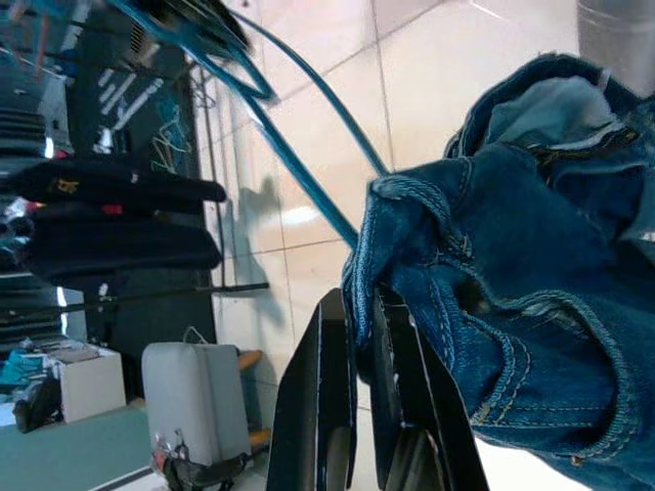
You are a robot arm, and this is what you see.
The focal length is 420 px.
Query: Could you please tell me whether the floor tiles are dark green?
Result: No, the floor tiles are actually a pale cream or white colour.
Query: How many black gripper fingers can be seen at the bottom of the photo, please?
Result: Two fingers
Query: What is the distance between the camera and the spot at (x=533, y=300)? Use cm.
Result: 13.7
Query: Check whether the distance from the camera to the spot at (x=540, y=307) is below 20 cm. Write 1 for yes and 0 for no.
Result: 1
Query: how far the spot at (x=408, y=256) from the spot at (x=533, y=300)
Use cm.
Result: 5.2
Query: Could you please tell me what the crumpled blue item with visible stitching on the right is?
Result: It is a piece of denim clothing.
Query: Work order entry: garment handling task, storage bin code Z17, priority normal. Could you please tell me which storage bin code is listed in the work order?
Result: The storage bin code listed is Z17.
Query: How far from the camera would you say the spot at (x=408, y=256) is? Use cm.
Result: 11.6
